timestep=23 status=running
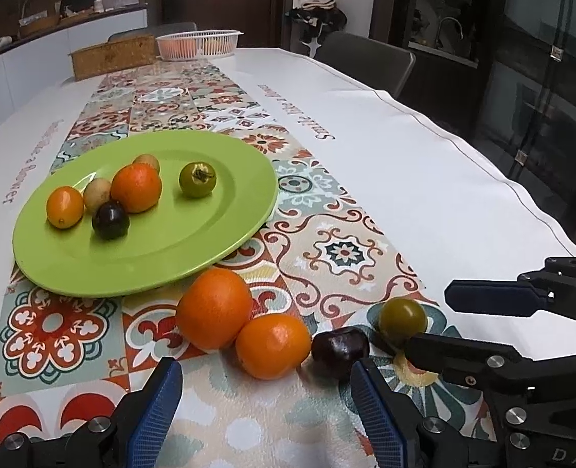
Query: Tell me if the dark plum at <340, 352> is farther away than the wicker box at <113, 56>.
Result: no
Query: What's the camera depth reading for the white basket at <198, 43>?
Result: 77.6 centimetres
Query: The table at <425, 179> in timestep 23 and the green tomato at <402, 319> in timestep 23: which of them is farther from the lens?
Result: the table
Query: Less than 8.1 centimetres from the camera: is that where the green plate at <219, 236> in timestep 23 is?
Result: no
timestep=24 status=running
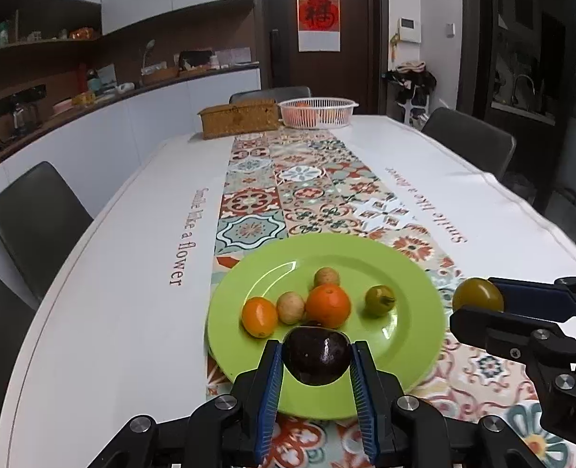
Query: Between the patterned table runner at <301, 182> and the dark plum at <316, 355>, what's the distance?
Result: 44.5 centimetres
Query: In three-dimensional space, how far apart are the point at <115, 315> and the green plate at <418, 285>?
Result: 33.8 centimetres
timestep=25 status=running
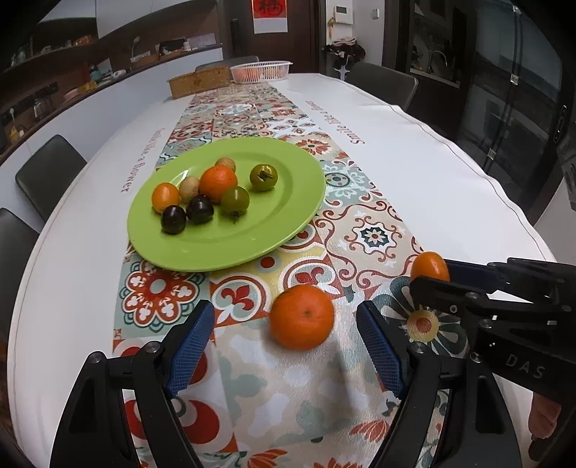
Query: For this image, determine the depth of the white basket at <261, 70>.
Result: 65.4 centimetres
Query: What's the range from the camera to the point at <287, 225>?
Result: 17.8 centimetres
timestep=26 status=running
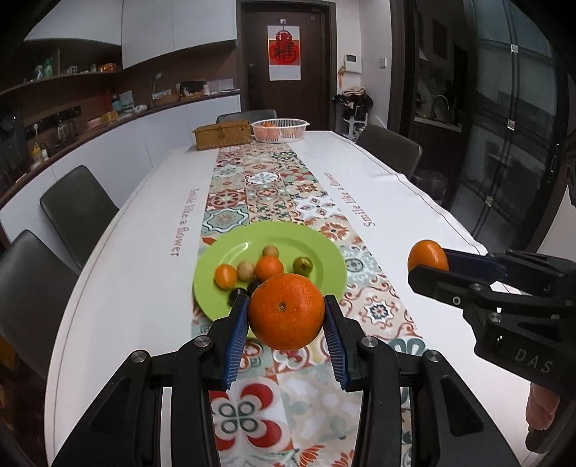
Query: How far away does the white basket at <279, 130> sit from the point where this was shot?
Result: 84.2 centimetres
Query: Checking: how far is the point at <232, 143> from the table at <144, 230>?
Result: 62.5 centimetres
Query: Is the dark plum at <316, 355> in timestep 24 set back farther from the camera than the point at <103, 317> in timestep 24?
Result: no
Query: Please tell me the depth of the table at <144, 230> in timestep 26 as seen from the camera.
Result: 43.2 centimetres
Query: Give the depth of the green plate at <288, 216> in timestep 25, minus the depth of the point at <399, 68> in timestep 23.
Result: -39.7 centimetres
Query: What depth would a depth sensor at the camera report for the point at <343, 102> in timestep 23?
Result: 50.5 centimetres
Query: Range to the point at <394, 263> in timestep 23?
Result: 21.4 centimetres
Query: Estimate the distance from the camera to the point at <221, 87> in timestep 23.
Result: 53.0 centimetres
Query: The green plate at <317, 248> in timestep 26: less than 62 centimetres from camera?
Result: yes
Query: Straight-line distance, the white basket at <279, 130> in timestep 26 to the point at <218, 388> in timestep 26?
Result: 94.3 centimetres
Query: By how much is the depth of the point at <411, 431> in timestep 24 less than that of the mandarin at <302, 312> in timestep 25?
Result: 6.2 centimetres
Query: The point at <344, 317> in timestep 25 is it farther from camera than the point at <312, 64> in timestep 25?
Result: no
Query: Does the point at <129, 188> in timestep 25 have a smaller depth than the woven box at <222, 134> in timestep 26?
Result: yes
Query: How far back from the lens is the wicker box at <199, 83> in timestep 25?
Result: 67.0 centimetres
